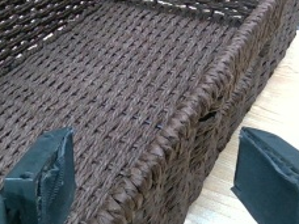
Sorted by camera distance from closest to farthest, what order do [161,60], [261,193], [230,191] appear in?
[261,193], [230,191], [161,60]

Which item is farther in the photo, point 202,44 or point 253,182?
point 202,44

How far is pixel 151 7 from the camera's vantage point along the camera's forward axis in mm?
375

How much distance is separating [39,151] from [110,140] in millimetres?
155

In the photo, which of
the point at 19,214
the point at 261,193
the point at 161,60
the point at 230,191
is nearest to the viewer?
the point at 19,214

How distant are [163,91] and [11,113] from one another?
0.473ft

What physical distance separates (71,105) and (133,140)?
74 millimetres

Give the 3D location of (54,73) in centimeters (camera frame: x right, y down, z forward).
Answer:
(-10.1, -4.0, 29.8)

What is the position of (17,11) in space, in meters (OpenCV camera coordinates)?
(-0.139, -0.106, 0.296)

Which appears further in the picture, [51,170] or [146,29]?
[146,29]

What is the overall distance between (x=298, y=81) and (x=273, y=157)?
9.12 inches

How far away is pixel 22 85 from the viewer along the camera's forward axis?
28.5 cm

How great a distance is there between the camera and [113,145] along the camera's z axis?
22.9 centimetres

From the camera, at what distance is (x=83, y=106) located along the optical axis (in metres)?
0.263

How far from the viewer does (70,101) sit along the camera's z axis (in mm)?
268

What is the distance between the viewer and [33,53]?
32.3 cm

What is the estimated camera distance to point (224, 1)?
1.082 feet

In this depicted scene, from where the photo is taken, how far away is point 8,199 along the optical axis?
6.3 cm

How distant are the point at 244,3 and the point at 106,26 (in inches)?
6.22

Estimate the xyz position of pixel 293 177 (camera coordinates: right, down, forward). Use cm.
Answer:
(3.6, 1.7, 7.4)

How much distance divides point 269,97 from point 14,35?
0.872 feet

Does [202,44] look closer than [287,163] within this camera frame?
No

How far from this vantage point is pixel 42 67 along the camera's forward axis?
0.306 meters
